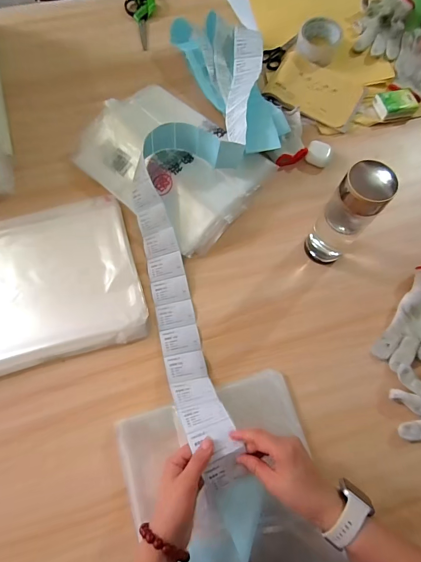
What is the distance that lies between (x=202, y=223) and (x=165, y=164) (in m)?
0.127

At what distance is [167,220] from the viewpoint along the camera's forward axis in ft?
1.837

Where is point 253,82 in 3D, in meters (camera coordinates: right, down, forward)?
(0.080, -0.370, 0.626)

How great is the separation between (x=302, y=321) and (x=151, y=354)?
9.72 inches

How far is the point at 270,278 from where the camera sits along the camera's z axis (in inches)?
22.14

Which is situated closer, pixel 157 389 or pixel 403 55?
pixel 157 389

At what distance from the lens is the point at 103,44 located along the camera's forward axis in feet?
2.412

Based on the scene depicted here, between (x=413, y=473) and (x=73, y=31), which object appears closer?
(x=413, y=473)

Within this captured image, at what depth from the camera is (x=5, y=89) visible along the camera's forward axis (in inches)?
26.00

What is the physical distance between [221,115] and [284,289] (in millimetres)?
364

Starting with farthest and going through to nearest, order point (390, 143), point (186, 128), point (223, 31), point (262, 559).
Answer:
point (223, 31) → point (390, 143) → point (186, 128) → point (262, 559)

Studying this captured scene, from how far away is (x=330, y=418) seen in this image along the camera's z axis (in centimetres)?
48.6

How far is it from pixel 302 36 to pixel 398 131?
0.281 m

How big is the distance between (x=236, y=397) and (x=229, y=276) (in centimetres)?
18.9

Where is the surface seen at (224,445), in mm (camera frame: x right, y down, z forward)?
(17, 196, 401)

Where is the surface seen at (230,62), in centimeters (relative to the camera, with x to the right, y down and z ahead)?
(4.2, -45.4, 69.6)

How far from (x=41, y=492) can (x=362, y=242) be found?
2.053ft

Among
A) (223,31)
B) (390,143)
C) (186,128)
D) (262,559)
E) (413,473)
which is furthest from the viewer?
(223,31)

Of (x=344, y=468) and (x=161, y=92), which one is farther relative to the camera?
(x=161, y=92)

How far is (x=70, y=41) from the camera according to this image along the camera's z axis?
28.59 inches

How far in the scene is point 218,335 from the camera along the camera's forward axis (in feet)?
1.734

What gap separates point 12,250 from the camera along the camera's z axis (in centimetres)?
55.3

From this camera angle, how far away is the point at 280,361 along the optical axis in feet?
1.719
